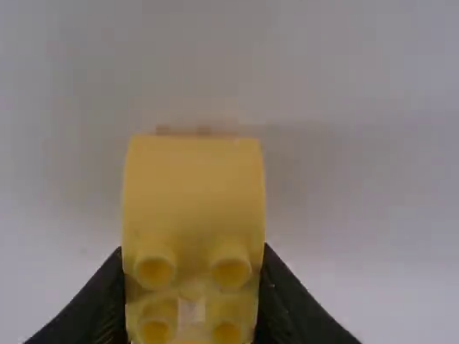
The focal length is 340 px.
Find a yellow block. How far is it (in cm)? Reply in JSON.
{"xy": [194, 197], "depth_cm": 7.3}
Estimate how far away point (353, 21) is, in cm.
8.0
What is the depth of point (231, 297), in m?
0.075
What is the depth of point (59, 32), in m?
0.079
